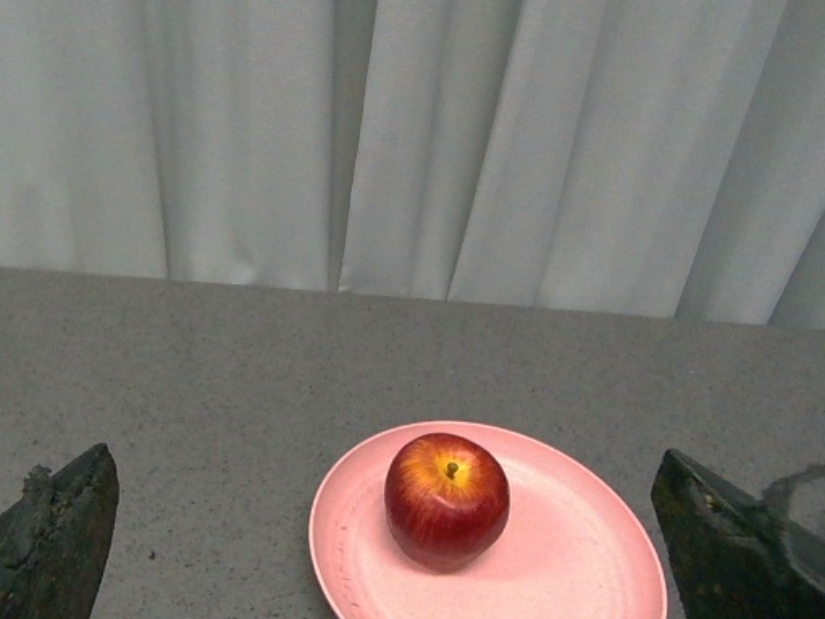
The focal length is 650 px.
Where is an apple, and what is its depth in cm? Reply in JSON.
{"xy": [446, 498], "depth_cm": 38.8}
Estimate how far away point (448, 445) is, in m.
0.417
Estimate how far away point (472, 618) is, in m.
0.394
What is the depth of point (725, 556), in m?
0.083
